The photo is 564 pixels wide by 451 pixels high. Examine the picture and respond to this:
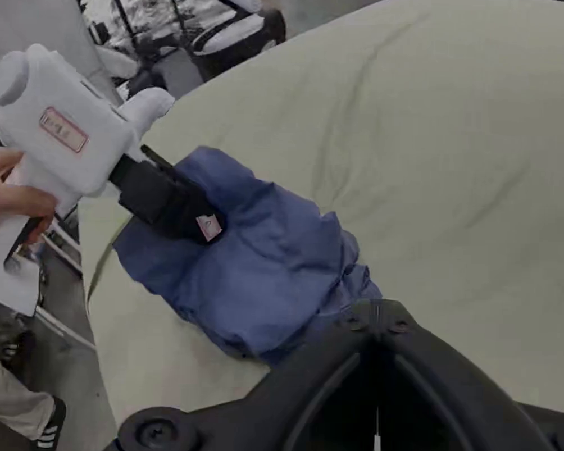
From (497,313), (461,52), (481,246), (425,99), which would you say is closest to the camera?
(497,313)

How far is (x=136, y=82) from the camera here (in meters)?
1.866

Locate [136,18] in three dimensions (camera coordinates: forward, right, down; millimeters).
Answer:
(3496, -2153, -2552)

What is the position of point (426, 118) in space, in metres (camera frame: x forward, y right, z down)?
(0.416, 0.209, -0.157)

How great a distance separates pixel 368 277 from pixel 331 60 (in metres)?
0.574

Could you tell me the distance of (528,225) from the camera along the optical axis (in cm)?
25.4

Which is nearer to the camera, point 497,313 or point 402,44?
point 497,313

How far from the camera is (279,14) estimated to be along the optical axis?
2105mm

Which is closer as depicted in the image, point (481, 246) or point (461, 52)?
point (481, 246)

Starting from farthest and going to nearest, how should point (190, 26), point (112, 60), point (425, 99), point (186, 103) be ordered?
point (190, 26) > point (112, 60) > point (186, 103) > point (425, 99)

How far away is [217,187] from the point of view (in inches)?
11.32

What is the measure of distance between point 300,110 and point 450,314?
1.415 ft

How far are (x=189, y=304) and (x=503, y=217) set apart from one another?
1.041 ft

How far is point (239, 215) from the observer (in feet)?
0.960

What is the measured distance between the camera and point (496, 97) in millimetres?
390

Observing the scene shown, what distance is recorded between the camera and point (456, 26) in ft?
2.014

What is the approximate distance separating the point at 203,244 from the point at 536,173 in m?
0.369

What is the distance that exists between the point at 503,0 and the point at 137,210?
3.907ft

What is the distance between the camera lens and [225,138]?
0.573m

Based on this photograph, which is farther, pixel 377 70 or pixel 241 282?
pixel 377 70

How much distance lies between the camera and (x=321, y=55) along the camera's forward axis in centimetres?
70.8

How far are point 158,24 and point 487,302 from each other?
178.52 inches

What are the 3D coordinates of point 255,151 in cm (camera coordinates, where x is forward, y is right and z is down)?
(51.0, -4.5, -11.7)
